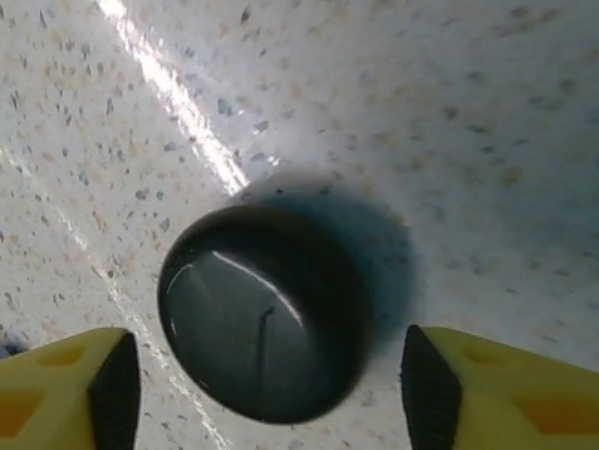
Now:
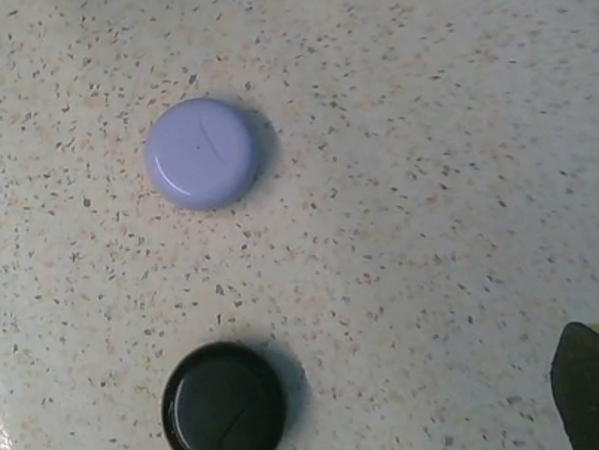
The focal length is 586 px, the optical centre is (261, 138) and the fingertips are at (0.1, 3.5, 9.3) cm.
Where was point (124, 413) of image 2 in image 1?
[148, 311]
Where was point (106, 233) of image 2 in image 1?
[38, 51]
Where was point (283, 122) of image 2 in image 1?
out of view
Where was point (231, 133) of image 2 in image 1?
out of view
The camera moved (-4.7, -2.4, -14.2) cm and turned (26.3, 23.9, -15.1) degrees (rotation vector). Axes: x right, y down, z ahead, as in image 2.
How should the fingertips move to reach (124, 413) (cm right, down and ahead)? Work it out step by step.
Same point in image 1: (148, 311)
Lens distortion: small
With the camera's turn undone = (148, 311) rotated by (-26.3, -23.9, 15.1) degrees = (-372, 678)
Shift in x = -372 - 124 = -496 px
Pixels from centre = -372 - 261 = -633 px
Depth = (focal length * move right - pixels from centre * move ahead) / shift = (586 * (-4.7) - (-633) * (-14.2)) / (-496) = (-2754.2 - 8988.6) / (-496) = -11742.8 / (-496) = 23.7 cm
Right of the camera: about -5.6 cm
Down from the camera: about 11.2 cm
Offset = (right, down, depth) - fingertips = (-5.6, 11.2, 23.7) - (0.1, 3.5, 9.3) = (-5.7, 7.7, 14.4) cm
Would the fingertips close on that exact spot? no
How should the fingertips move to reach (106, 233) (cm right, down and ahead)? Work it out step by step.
Same point in image 1: (38, 51)
Lens distortion: small
With the camera's turn undone = (38, 51) rotated by (-26.3, -23.9, 15.1) degrees = (-323, 227)
Shift in x = -323 - 106 = -429 px
Pixels from centre = -323 - 261 = -584 px
Depth = (focal length * move right - pixels from centre * move ahead) / shift = (586 * (-4.7) - (-584) * (-14.2)) / (-429) = (-2754.2 - 8292.8) / (-429) = -11047 / (-429) = 25.8 cm
Right of the camera = (x - centre x) * depth / focal length = (106 - 261) * 25.8 / 586 = -6.8 cm
Down from the camera = (y - centre y) * depth / focal length = (233 - 138) * 25.8 / 586 = 4.2 cm
Offset = (right, down, depth) - fingertips = (-6.8, 4.2, 25.8) - (0.1, 3.5, 9.3) = (-6.9, 0.7, 16.5) cm
Would the fingertips close on that exact spot? no
